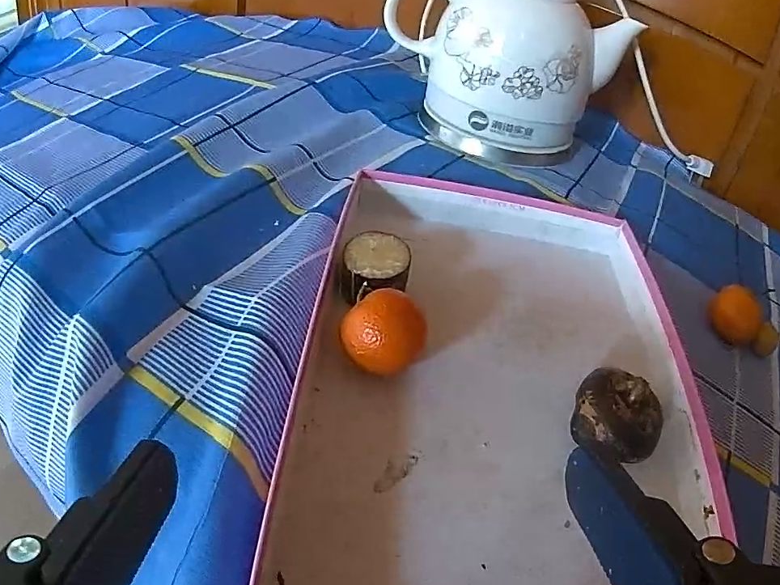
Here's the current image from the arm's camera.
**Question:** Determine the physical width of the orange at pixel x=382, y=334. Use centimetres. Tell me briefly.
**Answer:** 3.6 centimeters, roughly.

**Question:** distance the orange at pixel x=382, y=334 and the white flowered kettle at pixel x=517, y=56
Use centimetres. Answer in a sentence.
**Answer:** They're about 27.7 centimeters apart.

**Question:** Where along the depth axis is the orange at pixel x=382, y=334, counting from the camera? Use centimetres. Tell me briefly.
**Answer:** 21.0 centimeters from the camera.

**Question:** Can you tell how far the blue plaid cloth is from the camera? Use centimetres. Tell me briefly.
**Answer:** About 30.1 centimeters.

